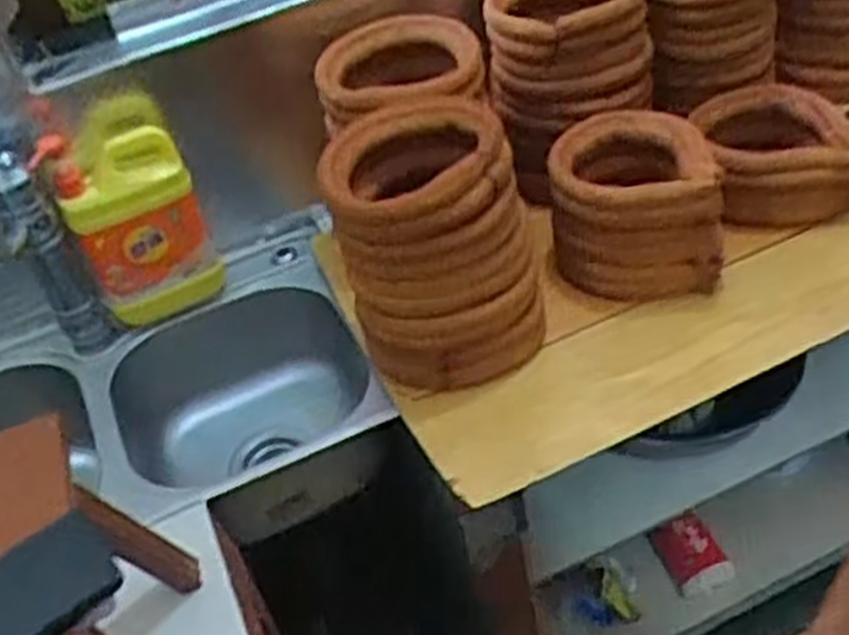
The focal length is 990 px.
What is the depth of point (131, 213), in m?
1.167
